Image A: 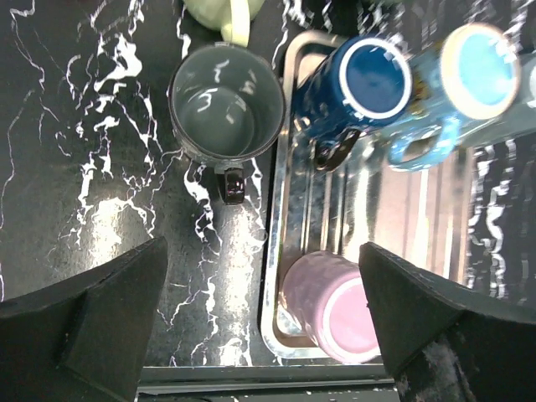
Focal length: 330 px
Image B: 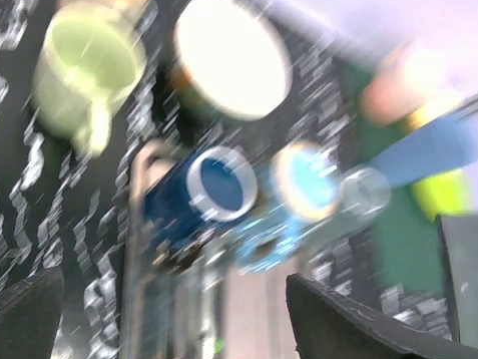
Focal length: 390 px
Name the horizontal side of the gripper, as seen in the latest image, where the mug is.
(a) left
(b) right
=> a
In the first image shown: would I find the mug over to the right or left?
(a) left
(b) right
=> b
